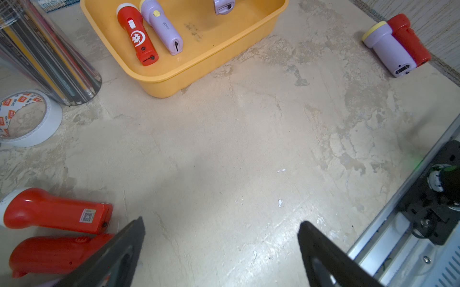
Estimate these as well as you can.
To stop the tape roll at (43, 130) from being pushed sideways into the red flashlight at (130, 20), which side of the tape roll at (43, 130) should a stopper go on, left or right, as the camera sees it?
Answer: right
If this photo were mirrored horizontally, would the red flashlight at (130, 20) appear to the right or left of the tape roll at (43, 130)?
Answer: left
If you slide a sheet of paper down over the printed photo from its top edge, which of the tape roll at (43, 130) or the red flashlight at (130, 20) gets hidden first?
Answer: the red flashlight
